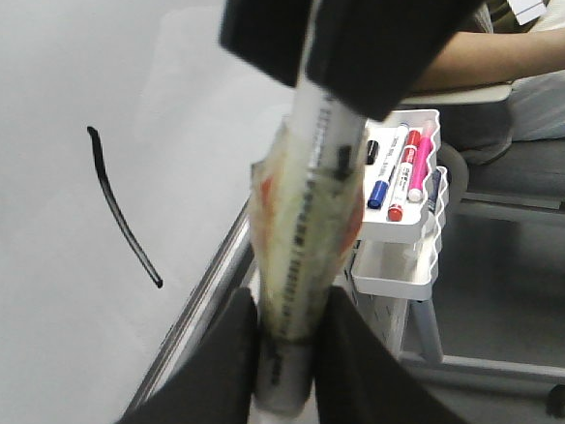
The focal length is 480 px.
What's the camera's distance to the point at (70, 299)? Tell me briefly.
190 millimetres.

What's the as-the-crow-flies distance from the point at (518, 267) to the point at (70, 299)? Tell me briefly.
About 1185 millimetres.

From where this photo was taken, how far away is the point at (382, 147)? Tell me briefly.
564 millimetres from the camera.

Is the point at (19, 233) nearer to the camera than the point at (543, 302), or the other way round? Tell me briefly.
That's the point at (19, 233).

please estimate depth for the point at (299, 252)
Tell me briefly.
The depth is 95 millimetres.

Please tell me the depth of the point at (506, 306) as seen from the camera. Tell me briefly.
Roughly 1103 millimetres.

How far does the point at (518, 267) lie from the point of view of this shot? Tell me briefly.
I'd say 1172 millimetres.

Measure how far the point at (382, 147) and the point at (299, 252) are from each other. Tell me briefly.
That's roughly 490 millimetres.

